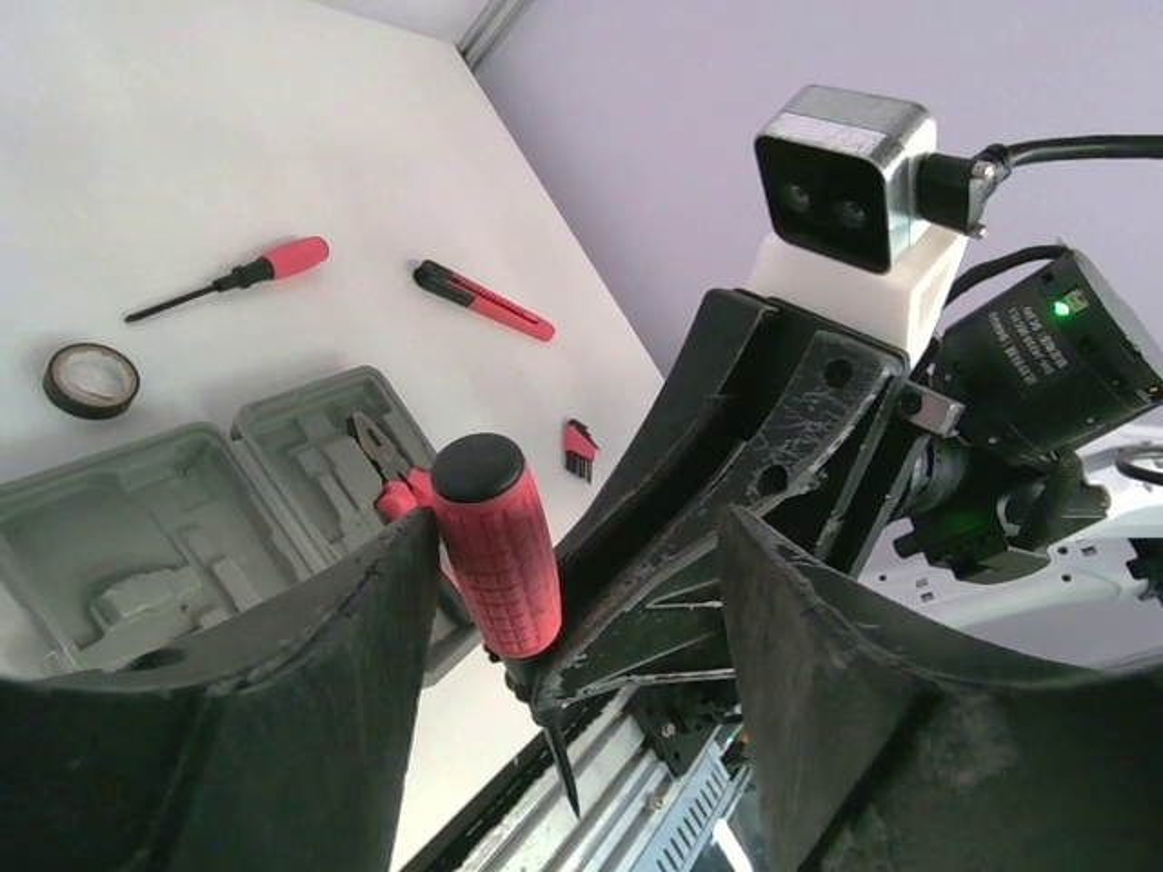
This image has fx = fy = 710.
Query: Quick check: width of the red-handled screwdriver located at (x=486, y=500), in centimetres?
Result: 2.1 centimetres
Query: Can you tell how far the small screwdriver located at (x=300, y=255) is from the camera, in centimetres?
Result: 51.1 centimetres
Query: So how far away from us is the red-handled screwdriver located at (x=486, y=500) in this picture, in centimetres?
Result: 13.1 centimetres
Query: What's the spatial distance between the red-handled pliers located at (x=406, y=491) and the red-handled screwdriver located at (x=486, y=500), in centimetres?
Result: 35.5 centimetres
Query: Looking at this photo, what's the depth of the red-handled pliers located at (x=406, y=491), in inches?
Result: 18.5 inches
